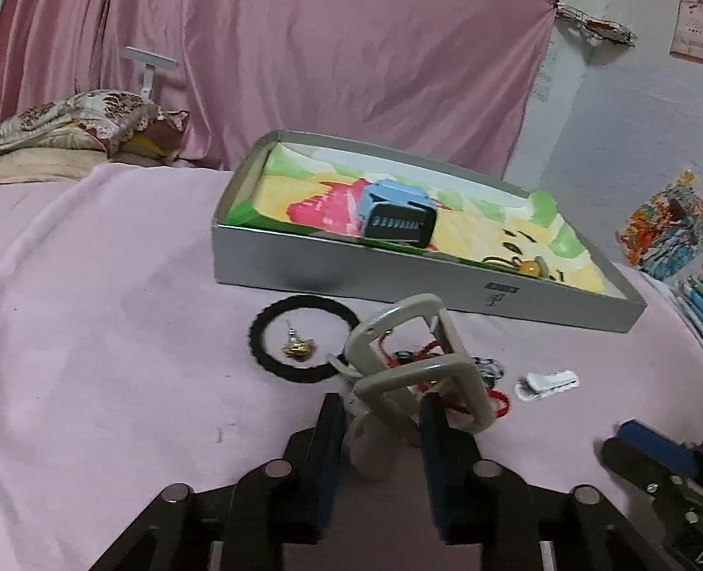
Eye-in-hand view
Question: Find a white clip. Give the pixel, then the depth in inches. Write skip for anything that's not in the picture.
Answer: (548, 385), 6.5 inches

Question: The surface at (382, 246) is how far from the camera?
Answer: 6.6 inches, roughly.

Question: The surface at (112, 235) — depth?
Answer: Its depth is about 7.7 inches.

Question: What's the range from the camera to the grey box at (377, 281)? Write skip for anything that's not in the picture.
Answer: About 7.3 inches from the camera.

